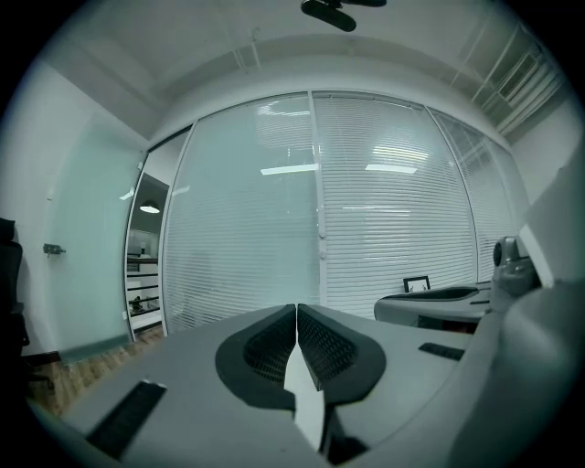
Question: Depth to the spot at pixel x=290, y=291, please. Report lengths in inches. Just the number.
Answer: 25.7

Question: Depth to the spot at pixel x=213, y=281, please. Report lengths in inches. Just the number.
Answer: 28.0

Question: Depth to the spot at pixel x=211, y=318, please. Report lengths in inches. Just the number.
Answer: 26.8

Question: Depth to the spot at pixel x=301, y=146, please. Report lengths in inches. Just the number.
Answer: 30.0

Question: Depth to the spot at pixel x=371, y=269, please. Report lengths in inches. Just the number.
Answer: 24.1

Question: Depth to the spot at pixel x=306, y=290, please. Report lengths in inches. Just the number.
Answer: 25.4

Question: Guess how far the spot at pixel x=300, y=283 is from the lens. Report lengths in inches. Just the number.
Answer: 25.7

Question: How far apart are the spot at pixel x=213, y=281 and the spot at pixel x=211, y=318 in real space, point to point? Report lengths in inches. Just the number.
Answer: 9.2

